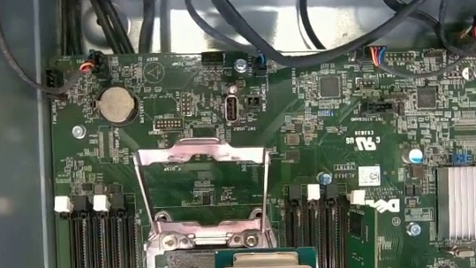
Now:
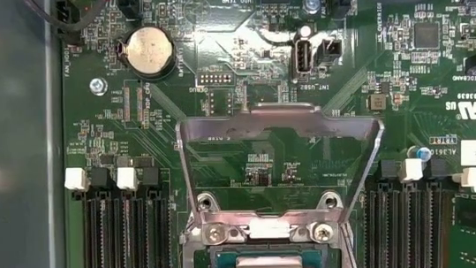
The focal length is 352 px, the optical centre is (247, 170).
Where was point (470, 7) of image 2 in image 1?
[362, 65]
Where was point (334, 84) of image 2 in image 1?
[259, 126]
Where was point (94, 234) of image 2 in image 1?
[77, 244]
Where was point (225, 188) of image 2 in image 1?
[178, 207]
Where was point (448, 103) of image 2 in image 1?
[347, 139]
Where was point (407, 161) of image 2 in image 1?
[309, 185]
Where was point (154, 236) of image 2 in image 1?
[123, 245]
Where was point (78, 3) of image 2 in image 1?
[62, 68]
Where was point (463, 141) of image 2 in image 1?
[360, 168]
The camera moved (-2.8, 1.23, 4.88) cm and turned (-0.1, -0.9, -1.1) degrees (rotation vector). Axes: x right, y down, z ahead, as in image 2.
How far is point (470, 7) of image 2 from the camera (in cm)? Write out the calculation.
In image 1: (362, 65)
Lens distortion: small
With the camera's turn undone = (362, 65) rotated by (0.1, 0.9, 1.1) degrees = (370, 66)
Disparity in x = 370 - 470 = -100 px
Pixels from centre = 370 - 247 = 123 px
Depth = (focal length · move right - pixels from centre · move ahead) / disparity = (352 · (-2.8) - 123 · 4.88) / (-100) = (-985.6 - 600.24) / (-100) = -1585.84 / (-100) = 15.9 cm
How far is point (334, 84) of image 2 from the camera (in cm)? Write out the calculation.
In image 1: (259, 126)
Lens distortion: small
With the camera's turn undone = (259, 126) rotated by (0.1, 0.9, 1.1) degrees = (265, 126)
Disparity in x = 265 - 334 = -69 px
Pixels from centre = 265 - 247 = 18 px
Depth = (focal length · move right - pixels from centre · move ahead) / disparity = (352 · (-2.8) - 18 · 4.88) / (-69) = (-985.6 - 87.84) / (-69) = -1073.44 / (-69) = 15.6 cm
